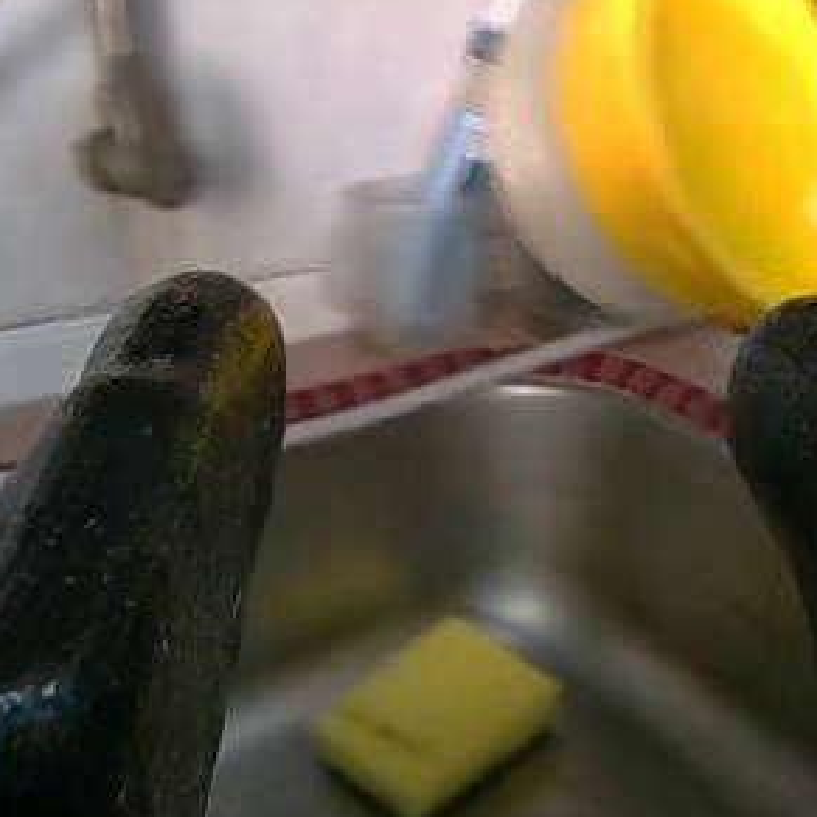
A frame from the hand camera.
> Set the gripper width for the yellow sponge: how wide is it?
Roughly 97 millimetres
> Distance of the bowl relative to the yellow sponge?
Roughly 351 millimetres
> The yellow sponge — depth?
Roughly 497 millimetres
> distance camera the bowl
Roughly 258 millimetres
